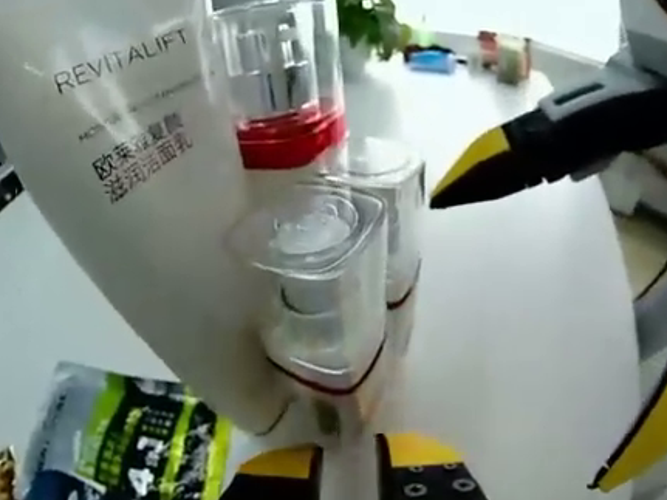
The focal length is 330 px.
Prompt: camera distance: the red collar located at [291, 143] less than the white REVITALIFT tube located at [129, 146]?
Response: No

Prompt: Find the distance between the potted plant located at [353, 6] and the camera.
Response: Approx. 665 mm

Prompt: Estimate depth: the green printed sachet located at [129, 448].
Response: Approx. 131 mm

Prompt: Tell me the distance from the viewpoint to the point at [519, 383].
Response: Approx. 149 mm

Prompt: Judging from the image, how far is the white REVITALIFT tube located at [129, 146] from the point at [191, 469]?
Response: Approx. 152 mm

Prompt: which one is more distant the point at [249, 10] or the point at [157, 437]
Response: The point at [157, 437]

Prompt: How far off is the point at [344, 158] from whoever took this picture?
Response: Approx. 90 mm

